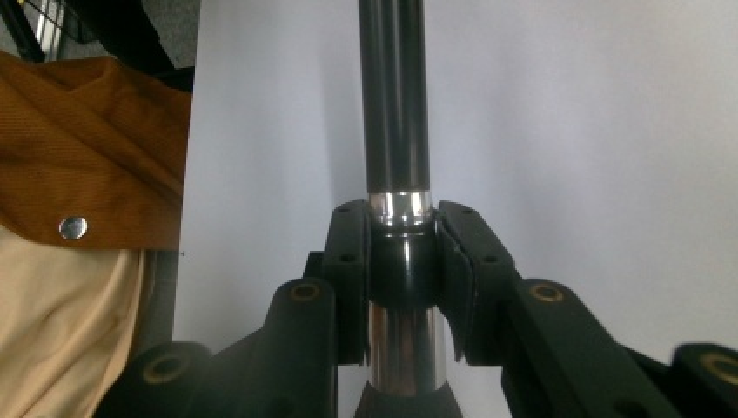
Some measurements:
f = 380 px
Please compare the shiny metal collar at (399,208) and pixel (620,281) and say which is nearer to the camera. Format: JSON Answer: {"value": "shiny metal collar at (399,208)"}
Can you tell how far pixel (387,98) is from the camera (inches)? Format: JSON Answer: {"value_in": 3.2}
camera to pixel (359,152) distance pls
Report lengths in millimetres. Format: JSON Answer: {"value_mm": 191}
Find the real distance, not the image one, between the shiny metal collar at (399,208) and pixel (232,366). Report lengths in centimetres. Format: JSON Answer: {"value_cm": 4.5}
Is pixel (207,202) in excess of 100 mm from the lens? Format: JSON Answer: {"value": true}
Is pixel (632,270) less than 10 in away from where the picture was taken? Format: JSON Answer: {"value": true}
